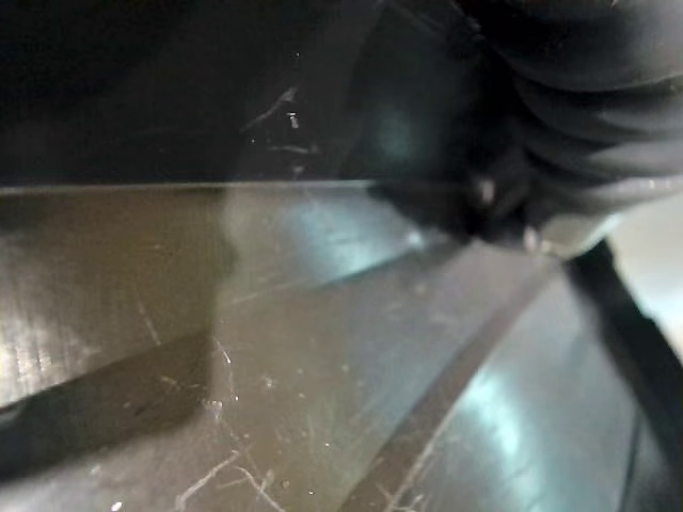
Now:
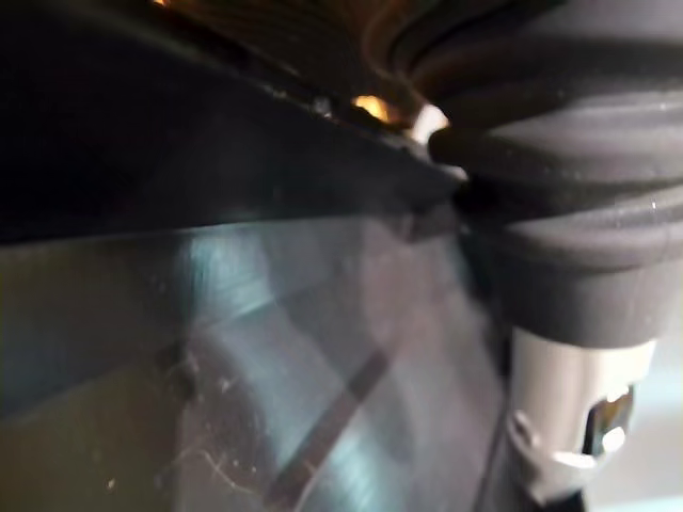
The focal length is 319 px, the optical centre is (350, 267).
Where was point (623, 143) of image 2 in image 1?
moved
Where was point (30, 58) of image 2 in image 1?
on the gripper
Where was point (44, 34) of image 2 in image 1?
on the gripper
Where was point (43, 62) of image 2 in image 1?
on the gripper
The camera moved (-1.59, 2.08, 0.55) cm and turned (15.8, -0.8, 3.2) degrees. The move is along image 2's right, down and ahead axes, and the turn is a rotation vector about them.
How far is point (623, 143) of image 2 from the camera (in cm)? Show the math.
In image 1: it moved, so can't triangulate
Estimated depth ≈ 8.5 cm
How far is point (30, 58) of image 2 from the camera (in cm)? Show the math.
In image 1: it moves with the camera, so can't triangulate
Estimated depth ≈ 3.3 cm
